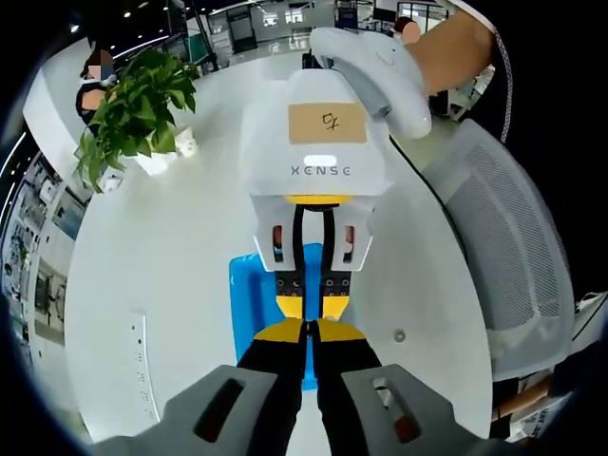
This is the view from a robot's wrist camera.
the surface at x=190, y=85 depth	32.4 cm
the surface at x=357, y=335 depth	8.3 cm
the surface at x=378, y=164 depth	6.1 cm
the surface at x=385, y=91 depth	5.6 cm
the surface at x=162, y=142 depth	33.1 cm
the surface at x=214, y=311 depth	25.5 cm
